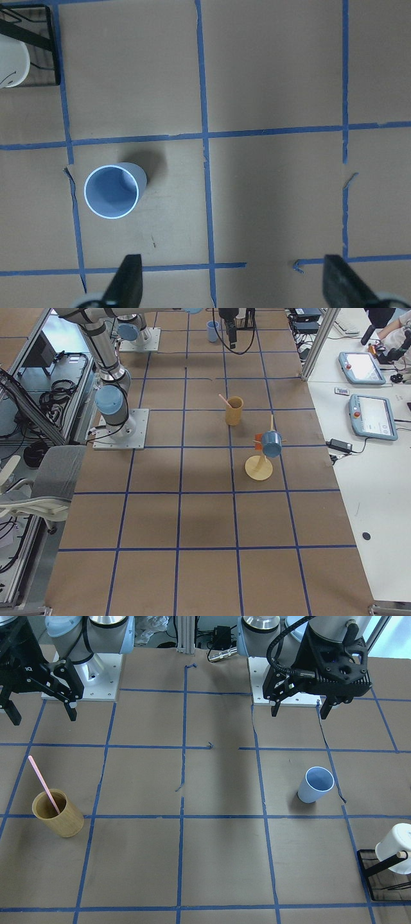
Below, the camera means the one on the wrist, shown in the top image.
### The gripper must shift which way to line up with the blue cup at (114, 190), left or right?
Left.

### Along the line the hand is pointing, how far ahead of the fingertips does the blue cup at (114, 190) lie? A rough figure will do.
35 cm.

